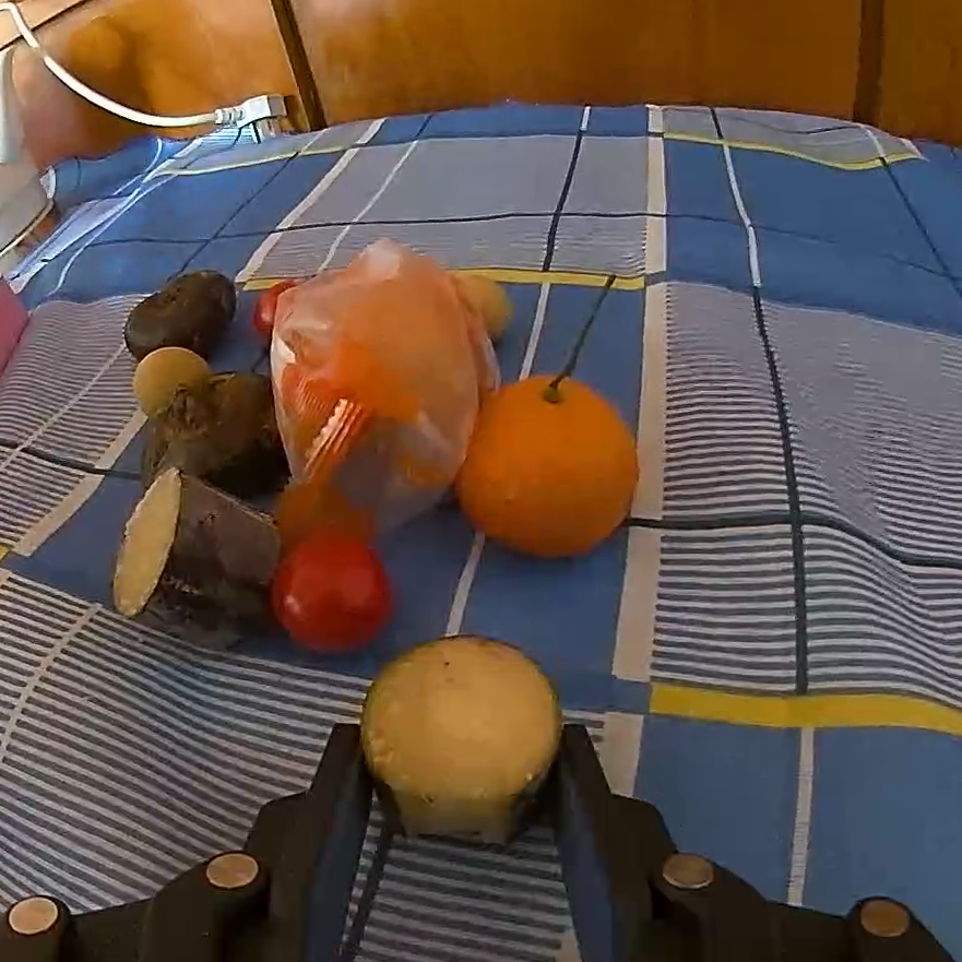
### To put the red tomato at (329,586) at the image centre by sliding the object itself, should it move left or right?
right

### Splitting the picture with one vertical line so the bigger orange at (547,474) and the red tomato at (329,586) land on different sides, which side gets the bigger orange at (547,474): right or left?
right

